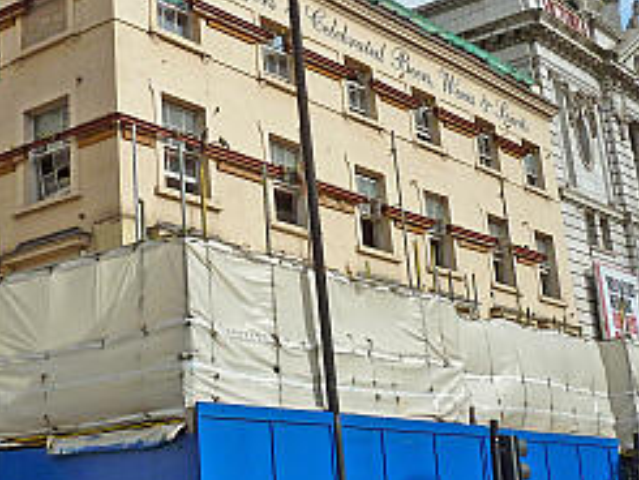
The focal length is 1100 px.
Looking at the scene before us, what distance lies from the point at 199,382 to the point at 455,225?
15821 mm

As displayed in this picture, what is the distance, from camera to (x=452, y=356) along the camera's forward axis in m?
23.6

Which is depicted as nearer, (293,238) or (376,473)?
(376,473)

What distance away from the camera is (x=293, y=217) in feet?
87.0

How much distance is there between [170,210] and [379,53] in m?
10.6

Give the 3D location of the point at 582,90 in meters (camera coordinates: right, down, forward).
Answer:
(11.59, -6.70, 50.10)

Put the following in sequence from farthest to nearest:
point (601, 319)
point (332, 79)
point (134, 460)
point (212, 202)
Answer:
point (601, 319), point (332, 79), point (212, 202), point (134, 460)

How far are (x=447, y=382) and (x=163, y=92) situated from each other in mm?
8470

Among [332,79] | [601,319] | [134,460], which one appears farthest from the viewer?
[601,319]

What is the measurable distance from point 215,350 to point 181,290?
1134 millimetres

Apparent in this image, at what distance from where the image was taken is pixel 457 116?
111ft

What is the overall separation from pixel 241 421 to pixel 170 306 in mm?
2193

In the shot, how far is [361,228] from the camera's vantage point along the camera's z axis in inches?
1128

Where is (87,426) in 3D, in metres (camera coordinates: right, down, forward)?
(-3.81, 3.06, 17.96)

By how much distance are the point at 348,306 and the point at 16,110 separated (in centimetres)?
863

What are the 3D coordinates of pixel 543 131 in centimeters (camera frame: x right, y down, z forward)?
(767, -377, 3893)

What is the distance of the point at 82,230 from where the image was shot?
2154 cm

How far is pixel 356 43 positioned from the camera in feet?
99.1

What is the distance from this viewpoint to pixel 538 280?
35854 millimetres

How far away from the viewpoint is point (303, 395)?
1988 centimetres

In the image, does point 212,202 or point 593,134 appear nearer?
point 212,202

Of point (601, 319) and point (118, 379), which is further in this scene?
point (601, 319)

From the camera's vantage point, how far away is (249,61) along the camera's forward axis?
26.1 m
